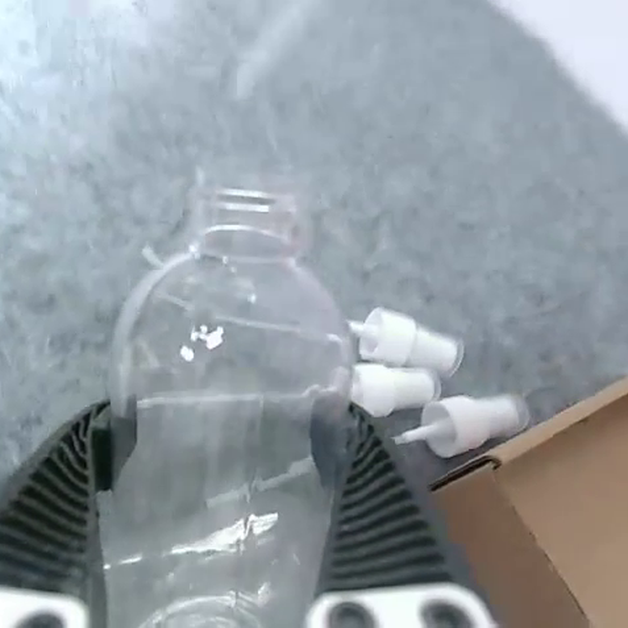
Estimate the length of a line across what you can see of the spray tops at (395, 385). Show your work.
True size ≈ 1.9 cm
Edges: (393, 410), (398, 367)
Apparent size = √((398 − 393)² + (410 − 367)²) = 43 px
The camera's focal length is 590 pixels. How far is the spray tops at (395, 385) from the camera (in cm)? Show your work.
Depth = focal length × true size ÷ apparent size = 590 × 1.9 ÷ 43 = 26.1 cm
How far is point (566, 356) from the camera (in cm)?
29.0
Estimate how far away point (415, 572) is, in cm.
8.6
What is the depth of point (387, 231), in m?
0.304
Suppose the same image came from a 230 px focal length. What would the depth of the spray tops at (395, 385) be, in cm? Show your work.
Depth = focal length × true size ÷ apparent size = 230 × 1.9 ÷ 43 = 10.2 cm
